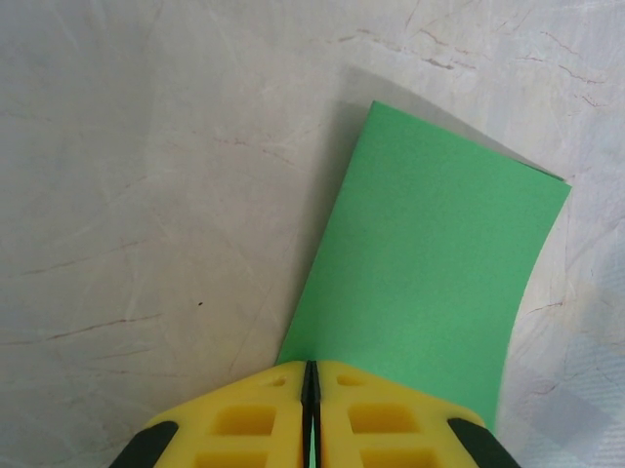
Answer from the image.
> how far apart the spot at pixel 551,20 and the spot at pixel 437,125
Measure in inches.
1.8 in or so.
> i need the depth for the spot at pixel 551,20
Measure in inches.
4.0 in or so.
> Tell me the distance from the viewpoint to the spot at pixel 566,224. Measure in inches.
Close to 5.5 in.
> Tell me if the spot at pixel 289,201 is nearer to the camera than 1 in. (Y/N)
N
